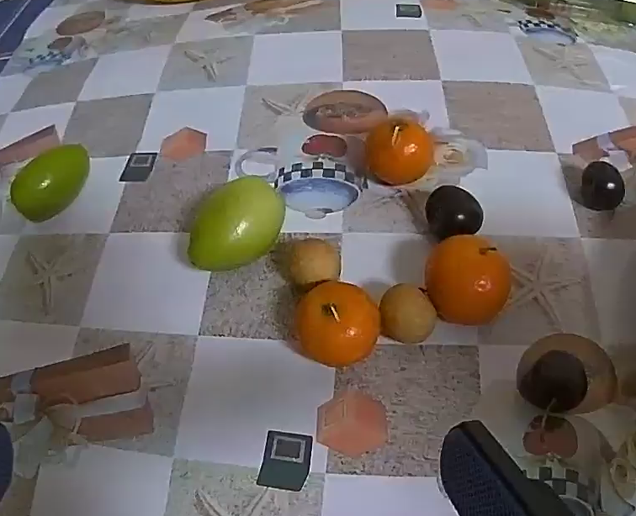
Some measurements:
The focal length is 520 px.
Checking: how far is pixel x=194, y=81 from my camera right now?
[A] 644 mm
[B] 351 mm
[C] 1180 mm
B
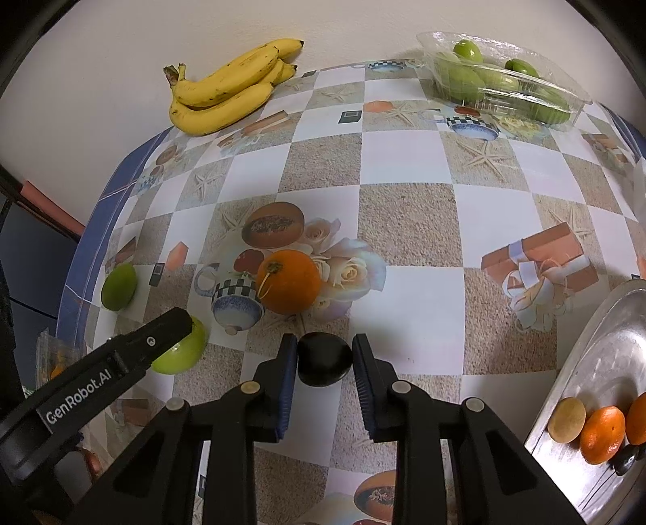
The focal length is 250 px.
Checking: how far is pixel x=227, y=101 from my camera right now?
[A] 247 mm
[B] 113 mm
A
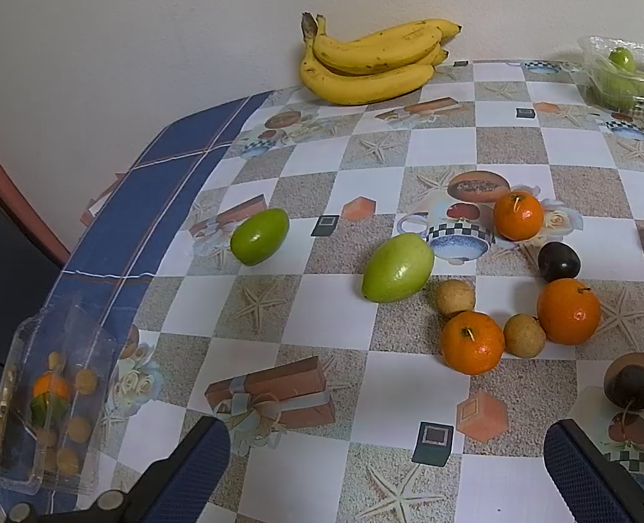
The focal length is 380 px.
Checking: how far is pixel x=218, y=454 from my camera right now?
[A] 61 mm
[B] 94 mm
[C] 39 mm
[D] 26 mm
B
